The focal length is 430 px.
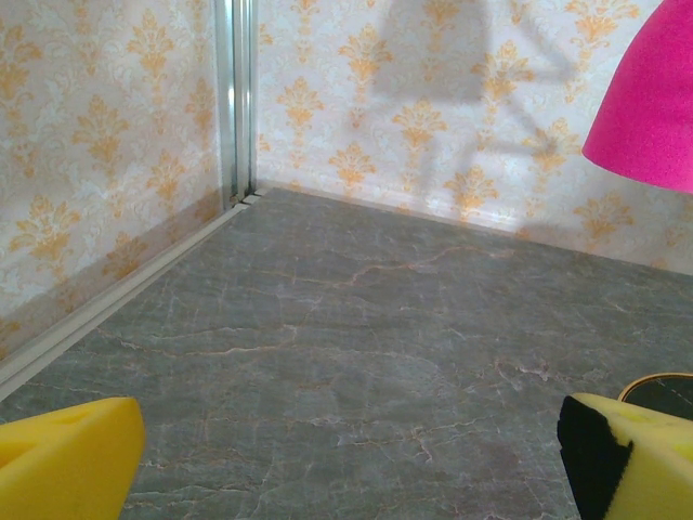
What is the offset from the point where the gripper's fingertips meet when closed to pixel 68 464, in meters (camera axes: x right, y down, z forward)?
(-0.048, 0.000, -0.020)

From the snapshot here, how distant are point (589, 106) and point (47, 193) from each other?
490 millimetres

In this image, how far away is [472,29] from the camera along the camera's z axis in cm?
41.9

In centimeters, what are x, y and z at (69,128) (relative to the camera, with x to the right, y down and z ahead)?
(-20.9, -10.2, 32.5)

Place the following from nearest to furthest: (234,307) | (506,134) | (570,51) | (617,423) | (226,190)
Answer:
(617,423) → (234,307) → (570,51) → (506,134) → (226,190)

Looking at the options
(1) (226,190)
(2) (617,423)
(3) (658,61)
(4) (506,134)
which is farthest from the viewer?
(1) (226,190)

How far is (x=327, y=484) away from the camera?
207 mm

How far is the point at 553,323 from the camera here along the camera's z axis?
34.0cm

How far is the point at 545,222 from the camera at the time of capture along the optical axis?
479 mm

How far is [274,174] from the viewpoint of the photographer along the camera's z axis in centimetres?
56.0

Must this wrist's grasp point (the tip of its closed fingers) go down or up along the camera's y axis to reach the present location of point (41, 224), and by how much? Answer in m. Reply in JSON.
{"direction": "up", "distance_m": 0.062}

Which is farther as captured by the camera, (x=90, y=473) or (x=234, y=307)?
(x=234, y=307)

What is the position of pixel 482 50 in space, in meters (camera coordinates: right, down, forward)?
(0.142, -0.211, 0.424)

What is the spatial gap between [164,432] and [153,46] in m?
0.338

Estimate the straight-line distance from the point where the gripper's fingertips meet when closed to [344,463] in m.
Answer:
0.142

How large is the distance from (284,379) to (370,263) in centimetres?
16.1

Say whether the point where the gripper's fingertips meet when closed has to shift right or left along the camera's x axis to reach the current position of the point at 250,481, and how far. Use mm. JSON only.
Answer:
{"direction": "left", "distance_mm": 45}

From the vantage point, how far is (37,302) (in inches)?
13.17

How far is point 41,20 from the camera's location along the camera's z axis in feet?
0.940

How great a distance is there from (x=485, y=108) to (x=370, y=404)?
341 millimetres

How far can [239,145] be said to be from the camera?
20.94 inches

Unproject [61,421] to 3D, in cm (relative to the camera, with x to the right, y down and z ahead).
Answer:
(-5.3, 3.1, 8.0)

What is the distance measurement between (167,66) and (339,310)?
0.954 feet

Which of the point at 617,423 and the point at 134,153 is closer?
the point at 617,423

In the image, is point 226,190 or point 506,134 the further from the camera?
point 226,190

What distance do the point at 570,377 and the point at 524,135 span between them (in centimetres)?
26.6

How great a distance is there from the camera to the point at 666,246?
44.8cm
